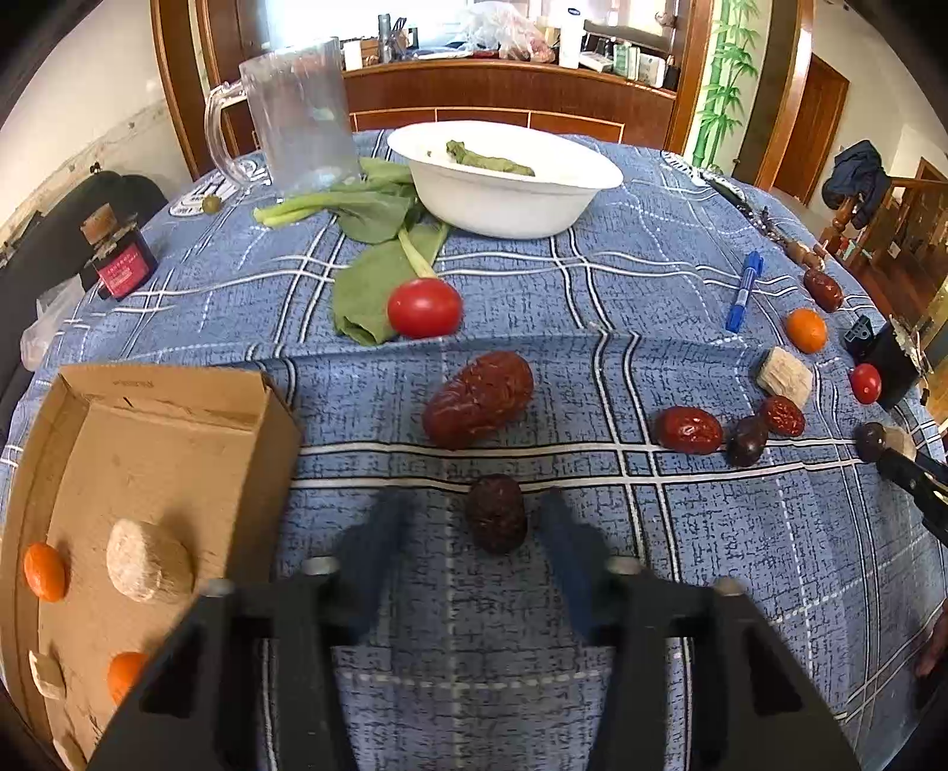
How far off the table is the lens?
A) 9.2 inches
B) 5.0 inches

B

